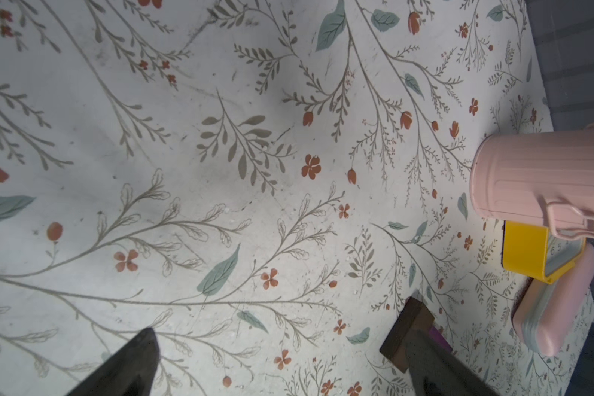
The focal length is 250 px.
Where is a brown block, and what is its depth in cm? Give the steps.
Position in the image: (416, 317)
Edges: (391, 362), (423, 304)
Apparent size = sqrt((423 - 391)**2 + (362 - 304)**2) = 66 px
Actual size ~ 5.8 cm
Depth = focal length * actual size / apparent size = 250 * 5.8 / 66 = 22.0 cm
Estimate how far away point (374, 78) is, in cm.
19.8
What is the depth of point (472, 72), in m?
0.26
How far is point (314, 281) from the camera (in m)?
0.19
